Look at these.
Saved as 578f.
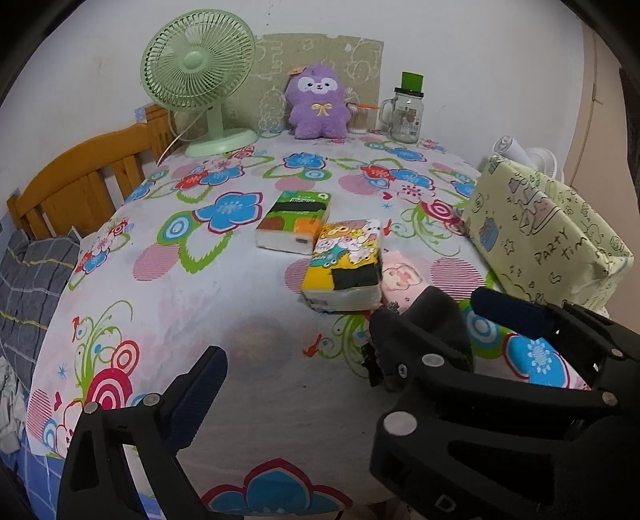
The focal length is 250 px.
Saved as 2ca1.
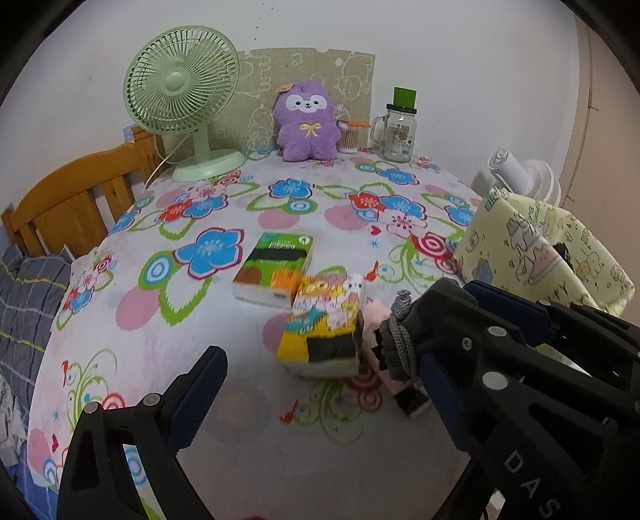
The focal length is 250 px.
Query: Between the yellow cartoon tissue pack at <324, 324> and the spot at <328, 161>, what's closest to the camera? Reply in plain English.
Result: The yellow cartoon tissue pack at <324, 324>, I think.
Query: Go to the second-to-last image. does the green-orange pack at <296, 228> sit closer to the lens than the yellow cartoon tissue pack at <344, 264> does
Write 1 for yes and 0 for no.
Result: 0
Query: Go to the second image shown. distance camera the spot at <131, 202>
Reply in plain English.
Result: About 53.9 cm from the camera.
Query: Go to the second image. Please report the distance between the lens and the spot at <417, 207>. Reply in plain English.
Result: Roughly 34.9 cm from the viewpoint.
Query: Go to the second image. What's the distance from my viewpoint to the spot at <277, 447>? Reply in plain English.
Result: 12.4 cm, roughly.
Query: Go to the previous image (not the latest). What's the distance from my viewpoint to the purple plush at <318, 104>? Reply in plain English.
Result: Looks like 43.9 cm.
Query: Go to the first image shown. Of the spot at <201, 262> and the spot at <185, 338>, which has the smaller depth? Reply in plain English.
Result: I'd say the spot at <185, 338>.
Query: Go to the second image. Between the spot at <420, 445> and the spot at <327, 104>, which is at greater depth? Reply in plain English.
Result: Looks like the spot at <327, 104>.
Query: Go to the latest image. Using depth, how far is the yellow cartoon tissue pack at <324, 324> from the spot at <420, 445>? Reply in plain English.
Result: I'd say 10.5 cm.
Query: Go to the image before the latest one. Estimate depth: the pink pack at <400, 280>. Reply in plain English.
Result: The camera is 18.2 cm from the pink pack at <400, 280>.
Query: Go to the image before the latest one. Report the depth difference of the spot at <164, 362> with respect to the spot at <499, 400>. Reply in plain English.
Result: Estimated 9.5 cm.
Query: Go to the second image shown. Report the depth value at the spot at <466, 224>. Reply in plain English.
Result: Its depth is about 32.2 cm.
